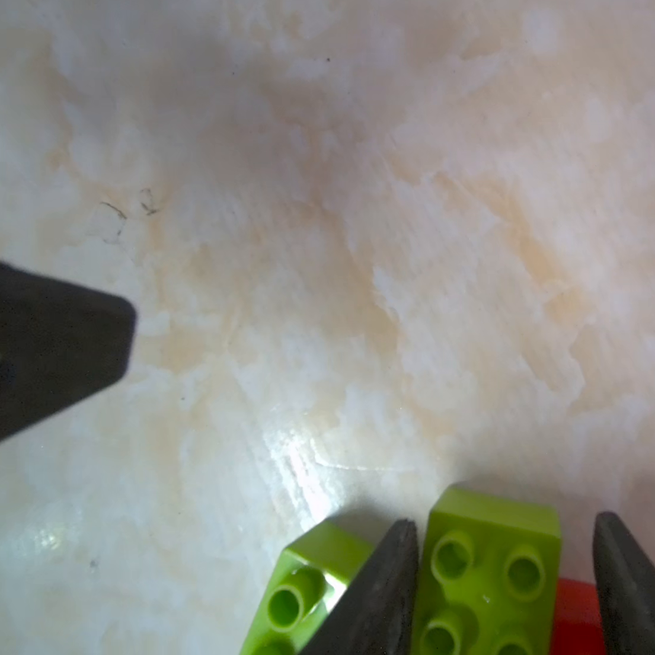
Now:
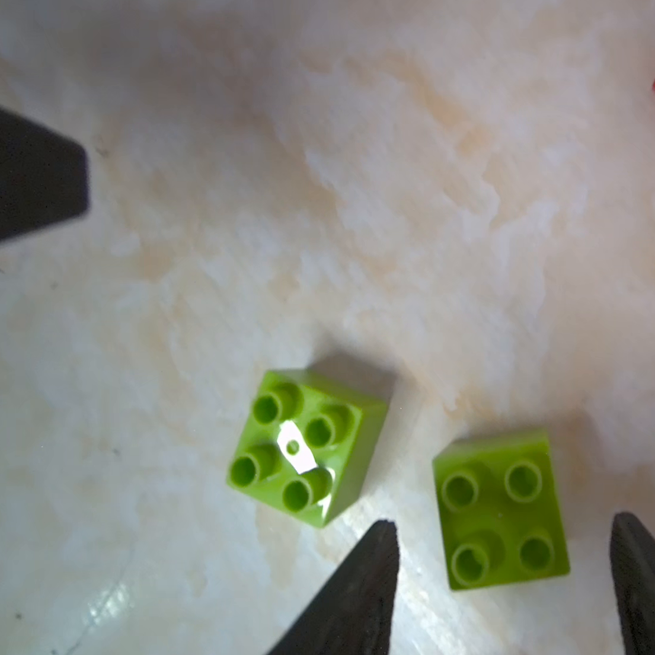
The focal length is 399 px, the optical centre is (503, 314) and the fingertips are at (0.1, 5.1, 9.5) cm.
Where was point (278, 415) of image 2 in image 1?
[299, 615]
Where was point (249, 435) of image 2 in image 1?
[259, 632]
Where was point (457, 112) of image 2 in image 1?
[553, 267]
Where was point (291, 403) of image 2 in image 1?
[313, 596]
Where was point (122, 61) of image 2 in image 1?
[192, 112]
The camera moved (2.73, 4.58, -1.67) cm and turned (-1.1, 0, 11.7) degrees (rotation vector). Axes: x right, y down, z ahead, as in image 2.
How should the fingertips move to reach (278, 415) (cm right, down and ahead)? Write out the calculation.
Match in image 1: (299, 615)
Lens distortion: small
With the camera's turn undone = (299, 615) rotated by (1.1, 0, -11.7) degrees = (366, 638)
Shift in y = 638 - 415 = 223 px
Pixels from centre = 638 - 314 = 324 px
Depth = (focal length × move down - pixels from centre × move ahead) / shift = (399 × 4.58 - 324 × (-1.67)) / 223 = (1827.42 - (-541.08)) / 223 = 2368.5 / 223 = 10.6 cm
Right of the camera ≈ -6.0 cm
Down from the camera ≈ 2.5 cm
Offset = (right, down, depth) - fingertips = (-6.0, 2.5, 10.6) - (0.1, 5.1, 9.5) = (-6.1, -2.6, 1.1) cm
Between the fingers? no
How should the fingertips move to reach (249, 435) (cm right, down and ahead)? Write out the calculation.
Match in image 1: (259, 632)
Lens distortion: small
With the camera's turn undone = (259, 632) rotated by (1.1, 0, -11.7) degrees = (331, 662)
Shift in y = 662 - 435 = 227 px
Pixels from centre = 662 - 314 = 348 px
Depth = (focal length × move down - pixels from centre × move ahead) / shift = (399 × 4.58 - 348 × (-1.67)) / 227 = (1827.42 - (-581.16)) / 227 = 2408.58 / 227 = 10.6 cm
Right of the camera ≈ -6.8 cm
Down from the camera ≈ 3.0 cm
Offset = (right, down, depth) - fingertips = (-6.8, 3.0, 10.6) - (0.1, 5.1, 9.5) = (-6.9, -2.1, 1.1) cm
Between the fingers? no
